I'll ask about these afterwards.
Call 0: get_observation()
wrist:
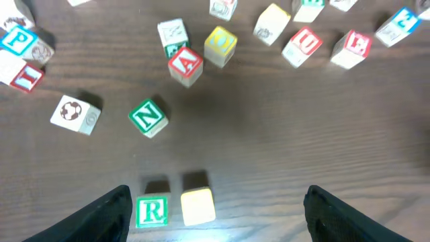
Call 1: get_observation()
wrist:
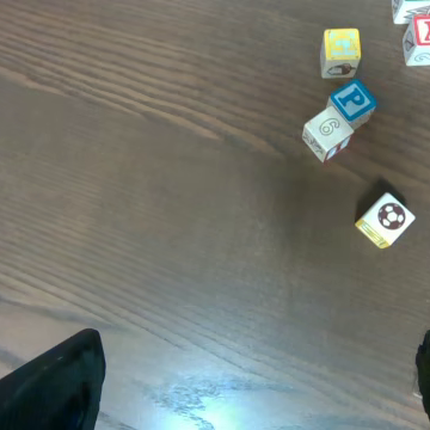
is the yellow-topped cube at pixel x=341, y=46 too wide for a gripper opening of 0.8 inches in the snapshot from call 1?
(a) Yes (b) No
(a) Yes
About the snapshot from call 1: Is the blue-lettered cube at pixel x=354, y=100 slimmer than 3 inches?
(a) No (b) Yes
(b) Yes
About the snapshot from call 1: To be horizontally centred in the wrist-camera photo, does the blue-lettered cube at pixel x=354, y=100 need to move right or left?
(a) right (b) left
(b) left
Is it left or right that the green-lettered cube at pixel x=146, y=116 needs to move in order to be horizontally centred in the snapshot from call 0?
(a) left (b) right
(b) right
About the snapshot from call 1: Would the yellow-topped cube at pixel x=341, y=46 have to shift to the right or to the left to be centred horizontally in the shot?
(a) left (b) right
(a) left
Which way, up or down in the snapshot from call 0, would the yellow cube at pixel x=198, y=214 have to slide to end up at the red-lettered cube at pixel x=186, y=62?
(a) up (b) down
(a) up
